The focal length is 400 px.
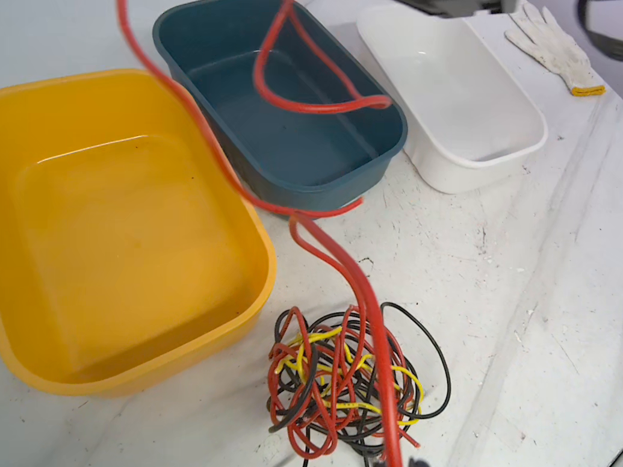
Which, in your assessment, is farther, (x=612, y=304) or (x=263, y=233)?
(x=612, y=304)

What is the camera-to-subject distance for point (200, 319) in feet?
1.158

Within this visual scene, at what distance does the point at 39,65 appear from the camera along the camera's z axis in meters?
0.482

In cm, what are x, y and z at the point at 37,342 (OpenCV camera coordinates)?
(-17.3, 6.8, 31.1)

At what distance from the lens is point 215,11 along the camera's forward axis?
0.470 m

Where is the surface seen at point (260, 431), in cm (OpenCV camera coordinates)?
(-3.5, 14.0, 31.4)

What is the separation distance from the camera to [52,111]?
0.396 metres

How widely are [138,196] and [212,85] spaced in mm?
153

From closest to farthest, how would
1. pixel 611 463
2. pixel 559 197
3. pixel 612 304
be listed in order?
pixel 611 463
pixel 612 304
pixel 559 197

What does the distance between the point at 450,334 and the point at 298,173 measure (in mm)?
217

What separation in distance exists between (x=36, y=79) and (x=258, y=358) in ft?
1.125

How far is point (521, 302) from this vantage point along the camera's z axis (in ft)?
1.256

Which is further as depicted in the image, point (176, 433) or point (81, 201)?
point (81, 201)

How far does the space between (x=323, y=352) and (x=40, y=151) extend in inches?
11.61

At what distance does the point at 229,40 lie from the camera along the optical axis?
497 mm

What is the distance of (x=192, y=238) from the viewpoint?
1.280 feet

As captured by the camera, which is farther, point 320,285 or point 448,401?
point 320,285

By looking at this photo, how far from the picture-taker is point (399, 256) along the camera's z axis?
1.315ft

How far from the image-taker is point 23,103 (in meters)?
0.381

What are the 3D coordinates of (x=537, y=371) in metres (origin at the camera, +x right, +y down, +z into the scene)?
(0.215, 0.124, 0.346)

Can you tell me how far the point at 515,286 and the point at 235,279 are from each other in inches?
10.91

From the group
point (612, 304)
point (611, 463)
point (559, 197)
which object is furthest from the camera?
point (559, 197)

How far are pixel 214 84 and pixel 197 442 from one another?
1.126 ft
